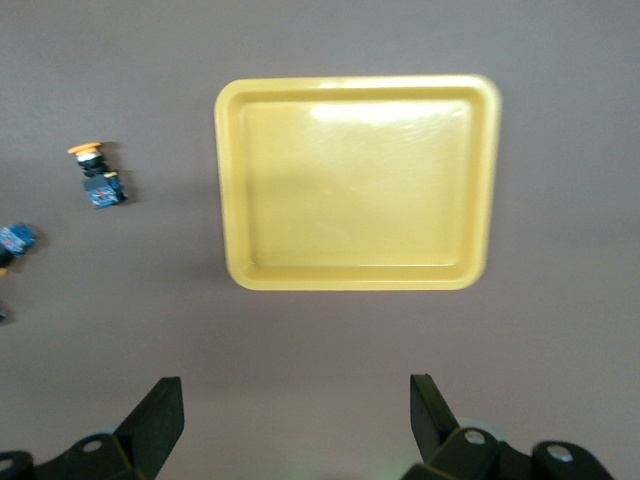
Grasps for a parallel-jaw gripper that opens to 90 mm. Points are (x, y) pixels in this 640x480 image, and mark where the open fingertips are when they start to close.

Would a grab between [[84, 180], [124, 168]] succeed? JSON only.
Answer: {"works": true}

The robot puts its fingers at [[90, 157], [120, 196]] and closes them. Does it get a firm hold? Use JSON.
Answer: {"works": false, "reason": "too_narrow"}

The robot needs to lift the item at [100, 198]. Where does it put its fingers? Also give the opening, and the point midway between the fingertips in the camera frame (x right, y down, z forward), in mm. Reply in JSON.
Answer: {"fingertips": [[73, 165], [138, 186]], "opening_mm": 88, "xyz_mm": [-283, -86, 502]}

